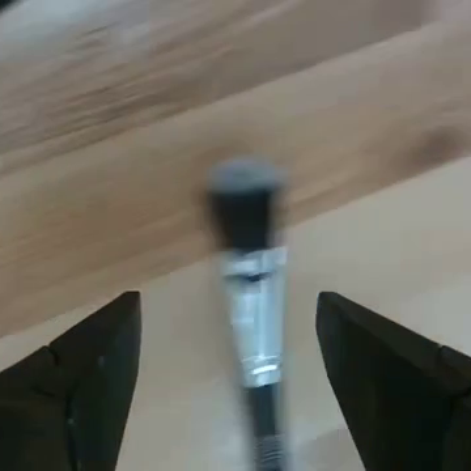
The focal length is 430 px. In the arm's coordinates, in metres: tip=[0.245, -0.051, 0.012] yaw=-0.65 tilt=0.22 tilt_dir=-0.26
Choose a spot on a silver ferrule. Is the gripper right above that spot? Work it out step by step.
Silver ferrule: at (253, 270)
Where the gripper would land: (208, 278)
Error right in the image ≈ 0.014 m
Error up in the image ≈ 0.002 m
Image right, in the arm's axes = (cos(yaw), sin(yaw)) = (cos(-0.65), sin(-0.65)) = (0.796, -0.605)
Image up, in the arm's axes = (-sin(yaw), cos(yaw)) = (0.605, 0.796)
Move = error right × image right + error up × image up = 0.014 × (0.796, -0.605) + 0.002 × (0.605, 0.796) = (0.012, -0.007) m
Target = tip + move = (0.245, -0.051) + (0.012, -0.007) = (0.257, -0.058) m
Distance to move = √(0.012² + (-0.007)²) = 0.014 m
Lined up (within 0.02 m)? 0.014 < 0.02, so yes
